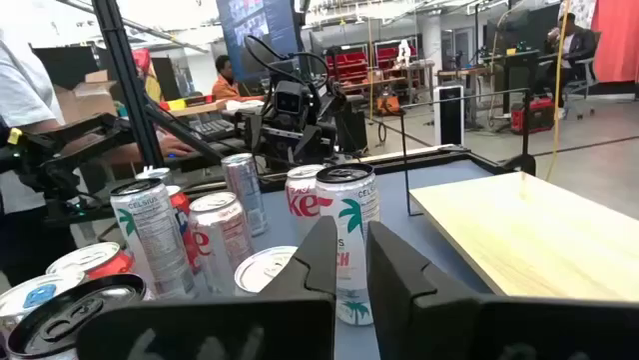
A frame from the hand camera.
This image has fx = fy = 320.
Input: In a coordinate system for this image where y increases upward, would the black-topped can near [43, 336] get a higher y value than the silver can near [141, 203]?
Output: no
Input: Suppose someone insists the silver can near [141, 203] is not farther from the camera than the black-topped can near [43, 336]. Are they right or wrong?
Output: wrong
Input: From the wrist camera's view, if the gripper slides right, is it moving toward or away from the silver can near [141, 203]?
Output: away from
